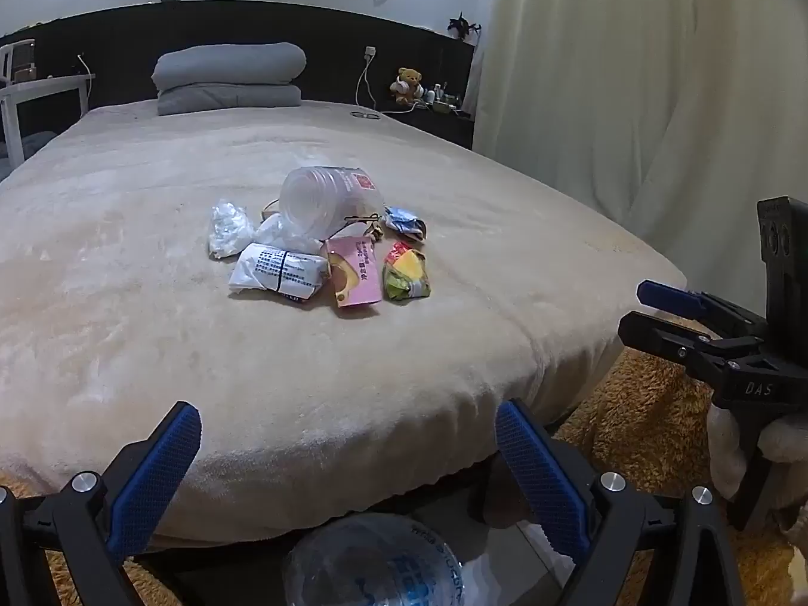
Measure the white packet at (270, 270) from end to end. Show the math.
Actual span: about 8.0 cm
Edge pixels: (235, 265), (325, 278)
Apparent span = sqrt((325 - 235)^2 + (278 - 265)^2) = 91 px
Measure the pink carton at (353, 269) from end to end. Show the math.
Actual span: about 6.0 cm
Edge pixels: (348, 237), (360, 304)
Apparent span = sqrt((360 - 348)^2 + (304 - 237)^2) = 68 px
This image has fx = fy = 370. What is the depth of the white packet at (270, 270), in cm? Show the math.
Depth = focal length * actual span / apparent span = 370 * 8.0 / 91 = 32.5 cm
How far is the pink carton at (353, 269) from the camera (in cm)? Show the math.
Depth = focal length * actual span / apparent span = 370 * 6.0 / 68 = 32.6 cm
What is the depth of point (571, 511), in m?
0.066
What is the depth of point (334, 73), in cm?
182.5
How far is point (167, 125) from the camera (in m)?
0.971
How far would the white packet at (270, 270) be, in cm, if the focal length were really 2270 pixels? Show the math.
Depth = focal length * actual span / apparent span = 2270 * 8.0 / 91 = 199.6 cm
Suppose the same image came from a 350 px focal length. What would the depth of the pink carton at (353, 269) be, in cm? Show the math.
Depth = focal length * actual span / apparent span = 350 * 6.0 / 68 = 30.9 cm
